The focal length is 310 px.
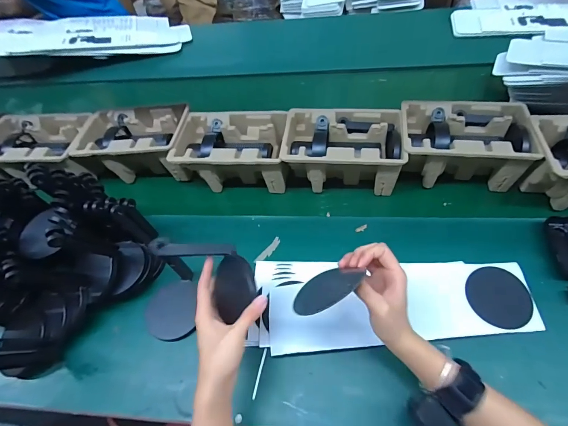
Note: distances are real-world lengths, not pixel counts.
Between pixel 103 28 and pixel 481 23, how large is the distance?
4.175ft

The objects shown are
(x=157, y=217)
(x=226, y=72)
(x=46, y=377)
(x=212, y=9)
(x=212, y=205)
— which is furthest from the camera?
(x=212, y=9)

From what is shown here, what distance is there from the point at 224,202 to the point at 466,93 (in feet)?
2.234

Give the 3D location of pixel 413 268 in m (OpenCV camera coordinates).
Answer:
(0.250, 0.108, 0.587)

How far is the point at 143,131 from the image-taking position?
2.340 feet

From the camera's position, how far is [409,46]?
0.977 m

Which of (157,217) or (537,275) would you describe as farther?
(157,217)

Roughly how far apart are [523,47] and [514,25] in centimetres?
27.5

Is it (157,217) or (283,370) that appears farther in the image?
(157,217)

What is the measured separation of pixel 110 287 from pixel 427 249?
1.818 ft

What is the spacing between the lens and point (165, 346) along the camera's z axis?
20.07 inches

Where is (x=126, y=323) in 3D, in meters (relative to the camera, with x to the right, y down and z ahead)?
(-0.258, 0.183, 0.532)

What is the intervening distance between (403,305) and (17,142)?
0.864 m

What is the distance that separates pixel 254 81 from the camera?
996mm

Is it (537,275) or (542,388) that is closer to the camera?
(542,388)

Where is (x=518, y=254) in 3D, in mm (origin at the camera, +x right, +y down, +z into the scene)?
(389, 69, 494)

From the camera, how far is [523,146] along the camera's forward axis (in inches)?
20.51

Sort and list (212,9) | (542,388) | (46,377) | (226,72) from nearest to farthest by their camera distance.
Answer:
1. (542,388)
2. (46,377)
3. (226,72)
4. (212,9)

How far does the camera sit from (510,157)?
1.661 feet

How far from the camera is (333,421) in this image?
16.32 inches

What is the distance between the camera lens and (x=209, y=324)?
1.243 feet

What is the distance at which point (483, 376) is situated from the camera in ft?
1.358

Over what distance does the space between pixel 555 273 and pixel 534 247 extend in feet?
0.157
